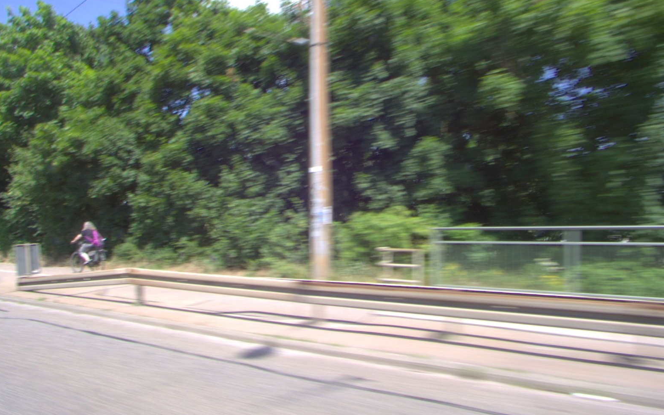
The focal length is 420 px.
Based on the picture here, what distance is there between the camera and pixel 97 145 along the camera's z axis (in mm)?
14116

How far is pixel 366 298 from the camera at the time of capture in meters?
5.60

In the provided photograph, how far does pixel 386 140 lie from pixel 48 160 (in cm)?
1170

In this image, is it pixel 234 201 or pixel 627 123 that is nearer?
pixel 627 123

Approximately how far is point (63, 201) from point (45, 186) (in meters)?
2.03

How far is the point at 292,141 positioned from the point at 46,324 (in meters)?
7.88

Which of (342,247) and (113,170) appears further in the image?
(113,170)

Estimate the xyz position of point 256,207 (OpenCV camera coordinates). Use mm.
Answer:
(-2253, -3, 12263)

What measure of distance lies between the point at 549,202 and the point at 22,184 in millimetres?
18780

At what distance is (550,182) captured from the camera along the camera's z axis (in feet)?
33.9

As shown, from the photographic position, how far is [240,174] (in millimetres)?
12957

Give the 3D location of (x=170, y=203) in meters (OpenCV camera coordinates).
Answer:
(-5.32, -0.13, 13.51)

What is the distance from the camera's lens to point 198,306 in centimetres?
791

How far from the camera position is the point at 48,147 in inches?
559

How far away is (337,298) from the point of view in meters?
5.79

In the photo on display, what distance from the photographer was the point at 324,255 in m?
10.7

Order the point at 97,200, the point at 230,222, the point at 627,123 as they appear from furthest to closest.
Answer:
the point at 97,200, the point at 230,222, the point at 627,123

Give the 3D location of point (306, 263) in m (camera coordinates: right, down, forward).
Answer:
(-0.72, 1.48, 11.35)

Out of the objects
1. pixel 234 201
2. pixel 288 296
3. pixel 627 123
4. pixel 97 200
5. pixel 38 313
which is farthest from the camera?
pixel 97 200

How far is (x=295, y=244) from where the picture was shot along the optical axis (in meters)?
11.4

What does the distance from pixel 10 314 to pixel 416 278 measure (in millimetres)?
8230

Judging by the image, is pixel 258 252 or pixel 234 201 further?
pixel 234 201

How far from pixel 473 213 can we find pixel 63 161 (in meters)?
14.6
